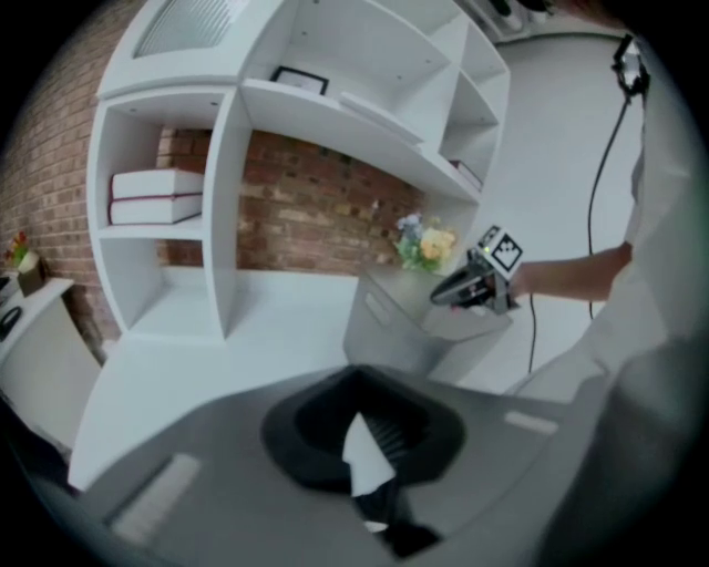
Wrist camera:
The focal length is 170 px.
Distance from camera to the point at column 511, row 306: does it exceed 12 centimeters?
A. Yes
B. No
A
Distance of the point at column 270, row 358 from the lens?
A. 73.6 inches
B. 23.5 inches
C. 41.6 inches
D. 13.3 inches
D
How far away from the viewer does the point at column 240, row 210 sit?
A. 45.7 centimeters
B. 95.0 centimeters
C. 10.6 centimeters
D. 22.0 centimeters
A
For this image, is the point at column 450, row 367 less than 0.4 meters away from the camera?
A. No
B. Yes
B
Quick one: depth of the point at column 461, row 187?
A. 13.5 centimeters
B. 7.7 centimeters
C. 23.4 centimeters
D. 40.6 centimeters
D
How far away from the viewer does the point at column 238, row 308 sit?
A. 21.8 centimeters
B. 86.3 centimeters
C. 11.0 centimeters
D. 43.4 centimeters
D
